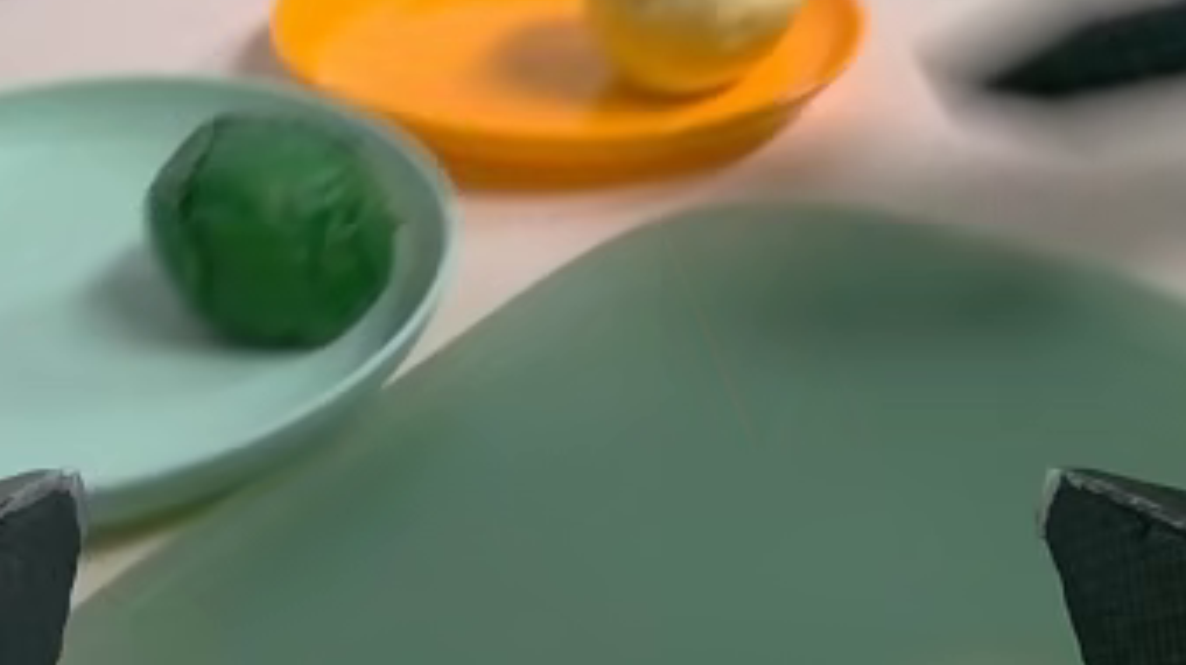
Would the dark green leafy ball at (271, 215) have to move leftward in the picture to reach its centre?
No.
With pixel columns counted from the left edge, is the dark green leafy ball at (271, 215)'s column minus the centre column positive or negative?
Negative.
